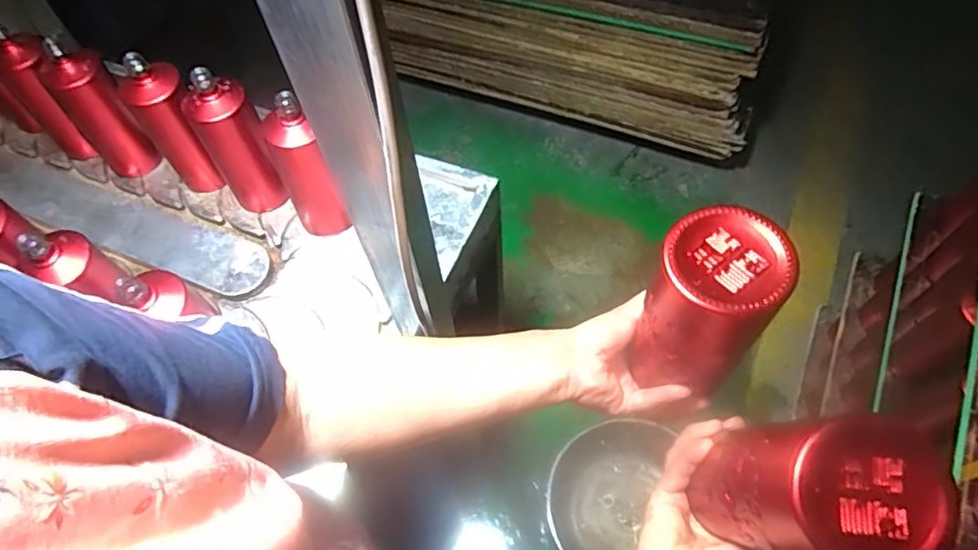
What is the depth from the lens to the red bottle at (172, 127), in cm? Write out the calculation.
Edge pixels: (136, 53), (195, 192)
True size parallel to the image plane ≈ 21.0 cm
Apparent size = √((195 - 136)² + (192 - 53)²) = 151 px
Focal length ≈ 610 px
Distance from the camera = focal length × true size / apparent size = 610 × 21.0 / 151 = 84.8 cm
